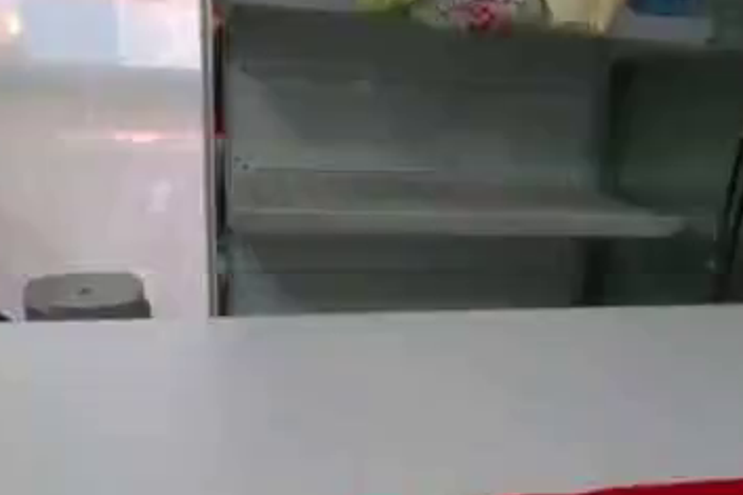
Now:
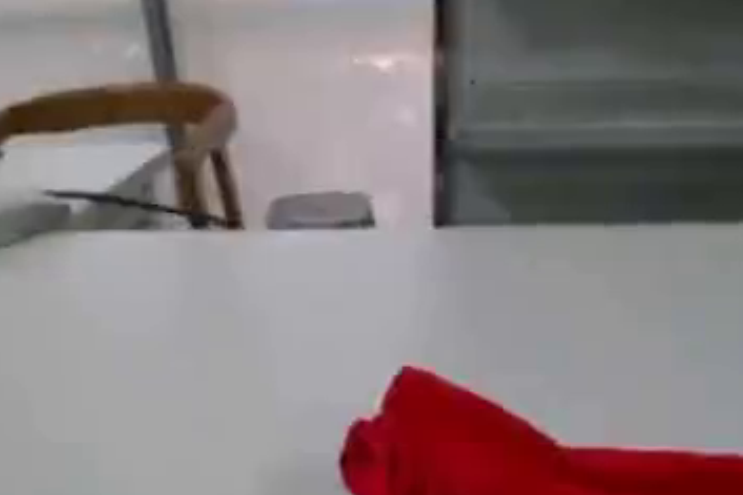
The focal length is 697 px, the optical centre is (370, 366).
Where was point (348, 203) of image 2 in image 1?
[117, 284]
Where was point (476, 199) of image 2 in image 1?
[252, 279]
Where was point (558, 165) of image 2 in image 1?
[329, 248]
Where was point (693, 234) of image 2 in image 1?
[489, 320]
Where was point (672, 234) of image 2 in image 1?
[471, 320]
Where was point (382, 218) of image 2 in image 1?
[151, 298]
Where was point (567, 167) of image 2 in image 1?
[337, 250]
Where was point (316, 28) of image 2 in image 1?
[74, 102]
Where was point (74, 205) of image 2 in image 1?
out of view
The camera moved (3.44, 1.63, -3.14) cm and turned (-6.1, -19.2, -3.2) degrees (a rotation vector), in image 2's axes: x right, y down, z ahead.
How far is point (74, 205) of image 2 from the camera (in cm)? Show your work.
In image 1: out of view, so can't triangulate
Estimated depth: about 67.6 cm
